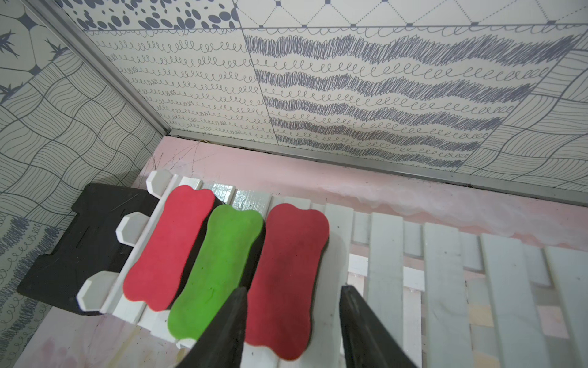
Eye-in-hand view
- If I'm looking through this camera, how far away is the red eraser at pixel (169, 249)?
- Roughly 128 mm.
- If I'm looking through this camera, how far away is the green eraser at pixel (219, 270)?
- Roughly 116 mm.
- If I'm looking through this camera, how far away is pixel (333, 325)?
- Roughly 114 mm.
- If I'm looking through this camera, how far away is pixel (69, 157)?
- Roughly 465 mm.
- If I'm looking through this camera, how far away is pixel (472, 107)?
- Roughly 317 mm.
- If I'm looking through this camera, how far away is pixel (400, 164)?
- Roughly 474 mm.
